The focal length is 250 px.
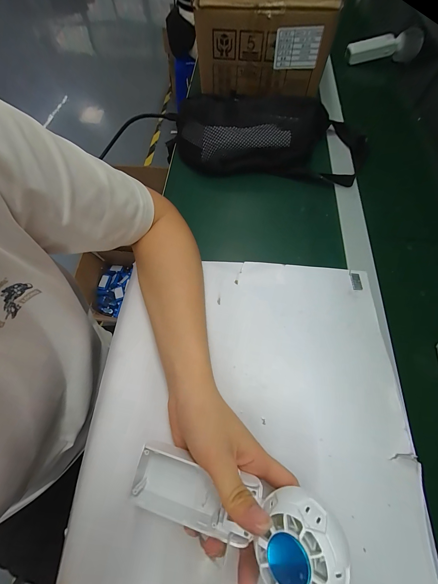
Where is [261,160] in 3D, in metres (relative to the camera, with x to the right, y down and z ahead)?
(0.072, -0.223, 0.418)

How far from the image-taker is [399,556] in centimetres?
21.8

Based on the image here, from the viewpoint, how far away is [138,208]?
27.2cm

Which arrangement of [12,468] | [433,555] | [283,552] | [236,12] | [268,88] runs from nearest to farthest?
1. [283,552]
2. [433,555]
3. [12,468]
4. [236,12]
5. [268,88]

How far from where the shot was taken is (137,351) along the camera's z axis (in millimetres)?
306

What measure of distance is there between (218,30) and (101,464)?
25.30 inches

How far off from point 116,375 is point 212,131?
1.290 ft

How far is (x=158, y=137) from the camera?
1.751m

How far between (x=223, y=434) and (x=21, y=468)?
23.2 cm

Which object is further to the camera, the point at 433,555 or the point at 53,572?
the point at 53,572

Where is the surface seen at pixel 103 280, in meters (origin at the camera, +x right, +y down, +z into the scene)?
(-0.482, -0.047, 1.031)

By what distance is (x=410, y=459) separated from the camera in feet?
0.787

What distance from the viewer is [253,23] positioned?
360 millimetres

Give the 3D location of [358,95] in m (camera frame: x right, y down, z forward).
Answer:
(0.378, -0.532, 0.669)

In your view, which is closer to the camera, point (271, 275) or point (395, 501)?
point (395, 501)

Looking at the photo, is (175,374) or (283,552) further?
(175,374)

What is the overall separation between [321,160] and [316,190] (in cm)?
5.1

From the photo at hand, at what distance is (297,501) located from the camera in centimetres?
17.5

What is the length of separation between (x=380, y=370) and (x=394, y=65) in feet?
2.386

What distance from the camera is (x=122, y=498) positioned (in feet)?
0.840

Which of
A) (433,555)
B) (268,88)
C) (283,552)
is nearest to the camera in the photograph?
(283,552)

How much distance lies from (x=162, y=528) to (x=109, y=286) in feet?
2.982

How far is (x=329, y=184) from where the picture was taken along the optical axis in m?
0.422
